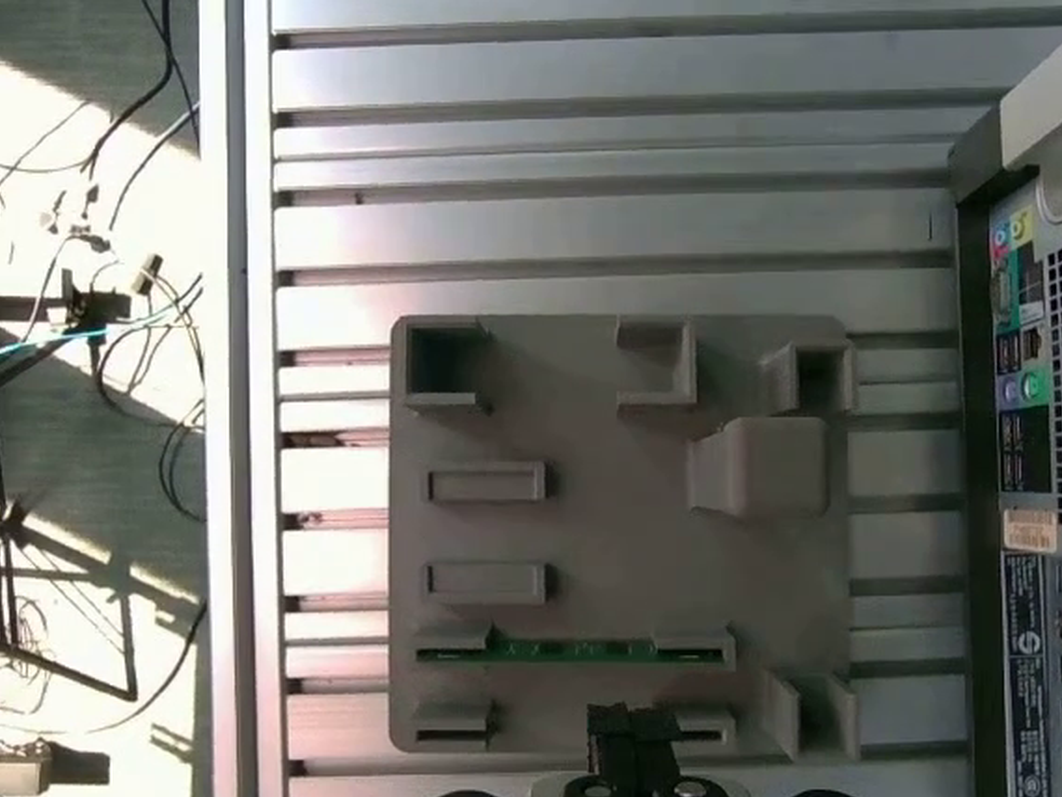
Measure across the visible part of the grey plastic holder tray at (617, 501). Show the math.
Physical size ≈ 21.5 cm
Edges: (390, 537), (846, 537)
Size in pixels = 846 - 390 = 456 px
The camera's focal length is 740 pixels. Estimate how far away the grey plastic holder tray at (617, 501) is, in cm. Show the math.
Distance from the camera = focal length · physical size / size in pixels = 740 · 21.5 / 456 = 34.9 cm
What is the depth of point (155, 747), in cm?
118.2
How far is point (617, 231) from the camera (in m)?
0.357
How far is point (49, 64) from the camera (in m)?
1.206
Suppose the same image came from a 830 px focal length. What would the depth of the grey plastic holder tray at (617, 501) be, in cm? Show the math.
Distance from the camera = focal length · physical size / size in pixels = 830 · 21.5 / 456 = 39.1 cm
